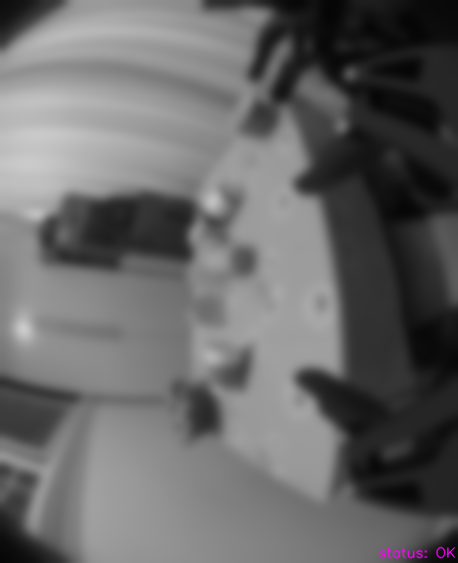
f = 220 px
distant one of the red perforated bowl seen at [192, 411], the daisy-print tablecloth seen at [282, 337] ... red perforated bowl
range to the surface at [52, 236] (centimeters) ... 109.6
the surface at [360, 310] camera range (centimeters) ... 24.8
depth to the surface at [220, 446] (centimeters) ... 80.5
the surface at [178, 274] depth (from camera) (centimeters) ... 181.8
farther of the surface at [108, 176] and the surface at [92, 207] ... surface at [92, 207]
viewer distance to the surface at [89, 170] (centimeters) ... 102.3
